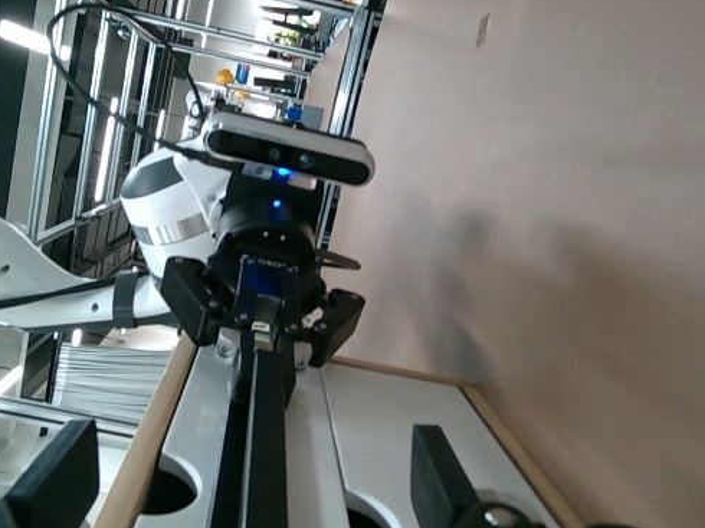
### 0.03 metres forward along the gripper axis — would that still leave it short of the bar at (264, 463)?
No.

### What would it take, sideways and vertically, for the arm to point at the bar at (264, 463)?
0.001 metres right, 0.018 metres down.

